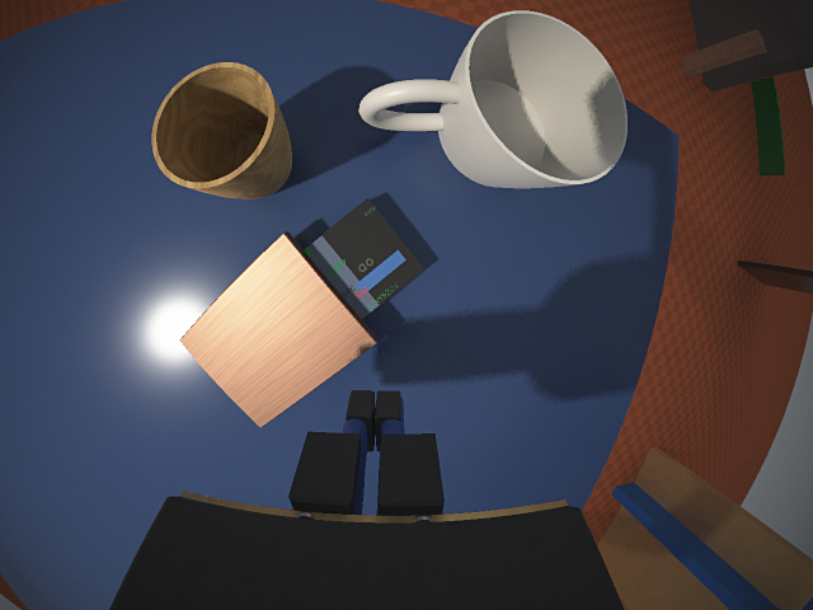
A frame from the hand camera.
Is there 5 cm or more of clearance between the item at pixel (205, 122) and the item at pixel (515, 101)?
no
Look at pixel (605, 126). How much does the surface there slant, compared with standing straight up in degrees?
4
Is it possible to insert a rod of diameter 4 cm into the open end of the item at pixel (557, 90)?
yes
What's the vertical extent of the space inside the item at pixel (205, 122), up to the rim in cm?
7
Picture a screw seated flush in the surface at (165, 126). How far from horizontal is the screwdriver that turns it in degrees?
0
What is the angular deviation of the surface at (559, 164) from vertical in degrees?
7
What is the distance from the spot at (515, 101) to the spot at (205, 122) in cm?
18
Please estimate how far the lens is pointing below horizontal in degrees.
76
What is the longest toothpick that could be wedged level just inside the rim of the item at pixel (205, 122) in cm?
4
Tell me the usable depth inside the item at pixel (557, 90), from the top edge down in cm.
7
